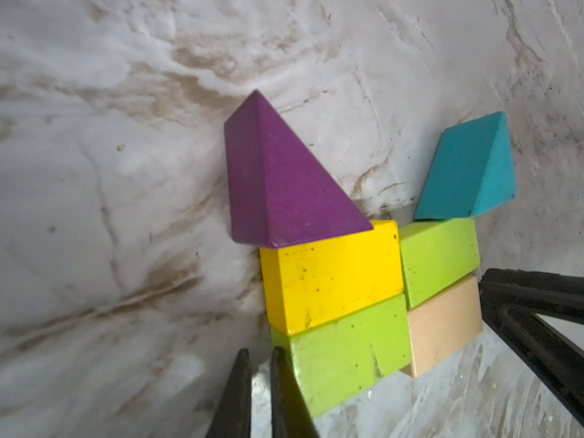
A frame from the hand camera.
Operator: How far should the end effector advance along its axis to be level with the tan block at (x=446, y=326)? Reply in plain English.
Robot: Depth-wise, along the approach, the tan block at (x=446, y=326) lies in front of the fingers by 1 inch.
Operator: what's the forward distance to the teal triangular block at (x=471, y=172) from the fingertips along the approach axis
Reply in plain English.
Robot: To be level with the teal triangular block at (x=471, y=172), the gripper must still advance 2 inches.
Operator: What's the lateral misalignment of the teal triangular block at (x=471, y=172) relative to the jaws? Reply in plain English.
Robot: The side-to-side move that centers the gripper on the teal triangular block at (x=471, y=172) is 4 inches right.
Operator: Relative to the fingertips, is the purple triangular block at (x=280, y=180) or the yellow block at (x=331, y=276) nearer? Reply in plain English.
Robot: When the purple triangular block at (x=280, y=180) and the yellow block at (x=331, y=276) are compared by distance to the fingertips, the closer is the yellow block.
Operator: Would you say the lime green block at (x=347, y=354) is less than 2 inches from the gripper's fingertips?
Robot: Yes.
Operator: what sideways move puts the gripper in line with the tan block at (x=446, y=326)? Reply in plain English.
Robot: The horizontal offset in the image from the tool tip to the tan block at (x=446, y=326) is 4 inches right.
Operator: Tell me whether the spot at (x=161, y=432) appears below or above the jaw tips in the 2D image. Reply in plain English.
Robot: The spot at (x=161, y=432) appears below the jaw tips in the 2D image.
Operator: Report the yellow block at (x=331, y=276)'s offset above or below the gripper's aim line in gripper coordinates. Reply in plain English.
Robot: The TCP, moving up or down in the tool frame to center on the yellow block at (x=331, y=276), needs to go 1 inch up.
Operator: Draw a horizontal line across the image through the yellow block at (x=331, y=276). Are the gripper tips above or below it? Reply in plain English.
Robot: The gripper tips appear below the yellow block at (x=331, y=276) in the image.
